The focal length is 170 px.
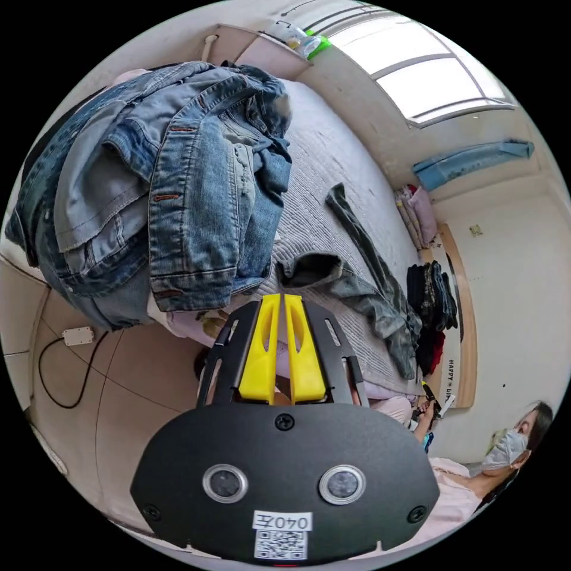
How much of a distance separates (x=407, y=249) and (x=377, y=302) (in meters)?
1.30

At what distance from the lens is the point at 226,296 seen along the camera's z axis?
0.619ft

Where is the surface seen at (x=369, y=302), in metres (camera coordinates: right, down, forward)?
(0.245, 0.035, 0.473)

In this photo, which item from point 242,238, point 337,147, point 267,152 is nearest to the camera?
point 242,238

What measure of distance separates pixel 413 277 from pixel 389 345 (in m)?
0.77

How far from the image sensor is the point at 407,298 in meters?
1.02

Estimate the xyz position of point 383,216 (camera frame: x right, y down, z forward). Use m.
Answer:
(0.659, -0.518, 0.991)

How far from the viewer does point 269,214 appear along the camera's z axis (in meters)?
0.30

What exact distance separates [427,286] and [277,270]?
123.1cm

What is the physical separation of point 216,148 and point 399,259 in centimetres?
124.4

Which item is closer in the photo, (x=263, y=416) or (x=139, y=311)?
(x=263, y=416)

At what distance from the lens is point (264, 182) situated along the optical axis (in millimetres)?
311

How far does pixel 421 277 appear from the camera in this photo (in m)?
1.03

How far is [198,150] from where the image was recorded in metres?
0.16

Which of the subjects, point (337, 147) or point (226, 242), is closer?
point (226, 242)

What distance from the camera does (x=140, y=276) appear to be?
6.53 inches

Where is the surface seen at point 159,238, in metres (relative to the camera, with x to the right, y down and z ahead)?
(-0.150, -0.061, 0.155)

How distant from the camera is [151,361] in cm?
52.0

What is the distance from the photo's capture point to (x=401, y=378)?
29.64 inches

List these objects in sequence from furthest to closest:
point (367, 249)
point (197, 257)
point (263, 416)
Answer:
1. point (367, 249)
2. point (197, 257)
3. point (263, 416)

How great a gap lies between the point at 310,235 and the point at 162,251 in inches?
12.44

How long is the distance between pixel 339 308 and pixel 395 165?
2256 millimetres
